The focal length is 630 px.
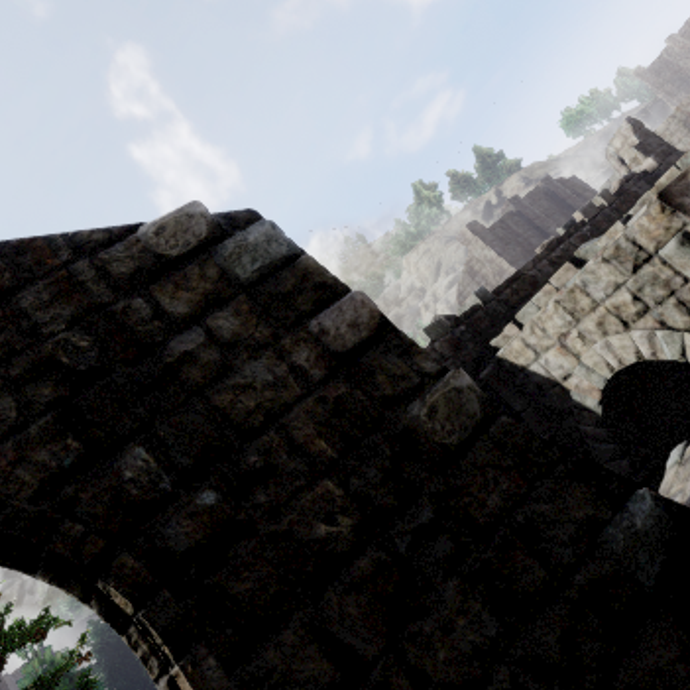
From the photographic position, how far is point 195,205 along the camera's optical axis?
5015mm

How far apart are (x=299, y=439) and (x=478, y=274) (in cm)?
4233

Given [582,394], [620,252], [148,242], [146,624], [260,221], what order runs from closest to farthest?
[146,624]
[148,242]
[260,221]
[620,252]
[582,394]

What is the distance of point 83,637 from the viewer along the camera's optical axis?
1119 cm

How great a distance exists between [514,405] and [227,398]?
29.0 ft

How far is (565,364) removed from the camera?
1114 centimetres

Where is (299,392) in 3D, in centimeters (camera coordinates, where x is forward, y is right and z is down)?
(456, -34, 32)

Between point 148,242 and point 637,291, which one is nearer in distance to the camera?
point 148,242

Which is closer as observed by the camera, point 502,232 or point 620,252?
point 620,252

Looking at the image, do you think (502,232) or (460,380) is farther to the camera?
(502,232)

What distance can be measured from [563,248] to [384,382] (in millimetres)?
11673

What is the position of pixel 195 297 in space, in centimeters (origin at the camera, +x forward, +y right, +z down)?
(468, -115, -37)

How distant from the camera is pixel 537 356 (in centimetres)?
1147

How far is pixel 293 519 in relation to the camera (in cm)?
415

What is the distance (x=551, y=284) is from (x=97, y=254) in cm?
772

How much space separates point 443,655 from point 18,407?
9.85 feet

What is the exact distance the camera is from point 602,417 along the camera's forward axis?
1112cm

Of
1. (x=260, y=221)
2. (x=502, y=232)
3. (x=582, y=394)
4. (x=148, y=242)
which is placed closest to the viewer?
(x=148, y=242)

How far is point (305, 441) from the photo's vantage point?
14.5 feet

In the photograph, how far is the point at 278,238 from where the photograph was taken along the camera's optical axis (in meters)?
5.08

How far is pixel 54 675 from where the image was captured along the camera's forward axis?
10.7 meters

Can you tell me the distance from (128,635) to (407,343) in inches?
108

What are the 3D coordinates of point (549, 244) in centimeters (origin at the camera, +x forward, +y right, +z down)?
(1497, 452, -236)
